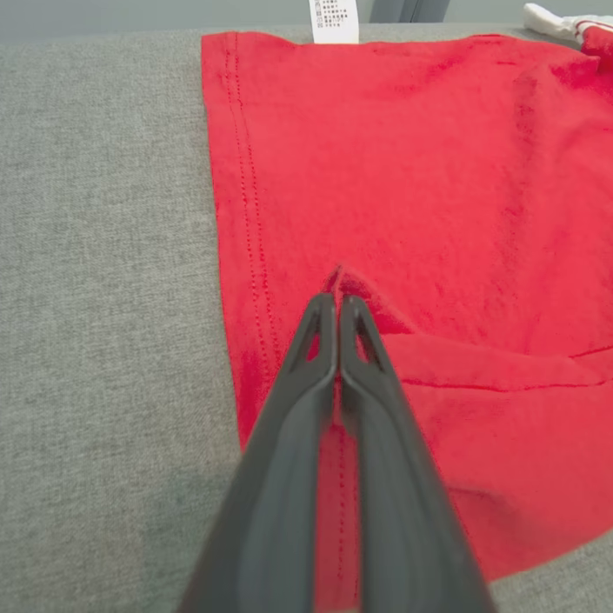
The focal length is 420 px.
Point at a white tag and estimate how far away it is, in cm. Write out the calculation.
Position in the image: (341, 24)
Endpoints: (310, 18), (357, 13)
Size in pixels = √((357 - 310)² + (18 - 13)²) = 47 px
True size ≈ 2.5 cm
Distance from the camera = focal length · true size / size in pixels = 420 · 2.5 / 47 = 22.3 cm
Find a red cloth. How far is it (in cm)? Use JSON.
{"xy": [588, 211], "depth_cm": 18.8}
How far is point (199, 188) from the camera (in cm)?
17.3
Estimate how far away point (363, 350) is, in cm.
8.6
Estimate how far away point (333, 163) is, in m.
0.184
